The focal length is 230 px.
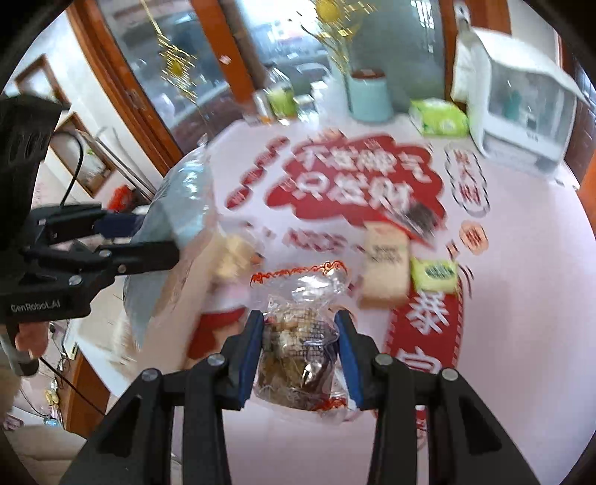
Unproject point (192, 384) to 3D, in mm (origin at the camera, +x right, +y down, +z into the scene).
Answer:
(-36, 43, 62)

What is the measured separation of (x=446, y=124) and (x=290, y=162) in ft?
1.262

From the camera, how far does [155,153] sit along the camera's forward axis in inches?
41.16

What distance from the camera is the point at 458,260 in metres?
0.262

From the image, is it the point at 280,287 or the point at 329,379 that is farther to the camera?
the point at 280,287

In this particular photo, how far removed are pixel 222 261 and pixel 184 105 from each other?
58.20 inches

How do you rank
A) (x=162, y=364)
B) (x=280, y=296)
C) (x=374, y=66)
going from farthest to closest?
(x=374, y=66), (x=162, y=364), (x=280, y=296)

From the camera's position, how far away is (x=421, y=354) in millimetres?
218

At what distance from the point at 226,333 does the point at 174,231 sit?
20.9 centimetres

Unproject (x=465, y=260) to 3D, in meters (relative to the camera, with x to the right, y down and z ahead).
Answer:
(0.234, 0.005, 0.259)

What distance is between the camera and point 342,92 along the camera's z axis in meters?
0.464

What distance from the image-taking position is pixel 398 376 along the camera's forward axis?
66 mm

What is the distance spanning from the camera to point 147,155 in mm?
1055

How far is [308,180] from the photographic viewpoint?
423 mm

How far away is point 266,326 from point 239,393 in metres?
0.050

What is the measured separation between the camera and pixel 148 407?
0.160 ft

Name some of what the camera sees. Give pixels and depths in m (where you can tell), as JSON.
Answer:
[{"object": "white box", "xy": [522, 112]}, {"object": "green packet", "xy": [434, 274], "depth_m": 0.248}, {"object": "pale green pot", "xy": [368, 96], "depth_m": 0.432}, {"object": "tan packet", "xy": [384, 268], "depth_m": 0.274}]

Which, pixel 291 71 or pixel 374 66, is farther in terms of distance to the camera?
pixel 291 71
